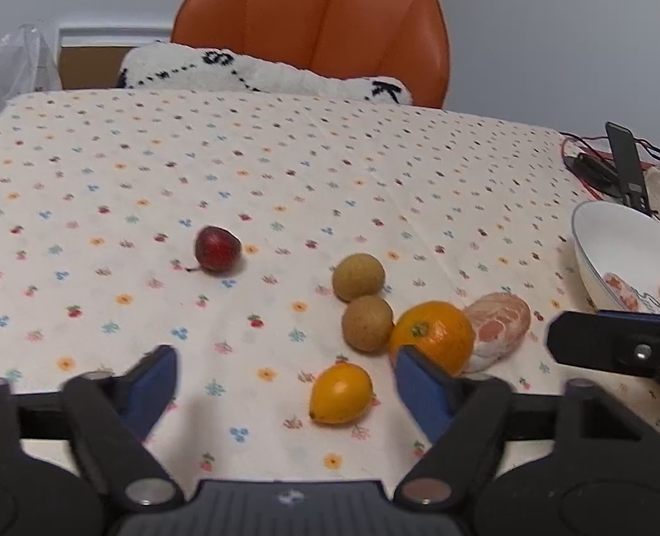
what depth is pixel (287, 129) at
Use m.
0.407 m.

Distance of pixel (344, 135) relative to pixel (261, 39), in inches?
17.6 in.

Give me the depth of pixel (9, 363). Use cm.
16.7 cm.

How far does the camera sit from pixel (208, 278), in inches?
9.5 in.

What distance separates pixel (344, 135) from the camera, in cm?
42.4 cm.

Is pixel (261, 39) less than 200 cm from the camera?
Yep.

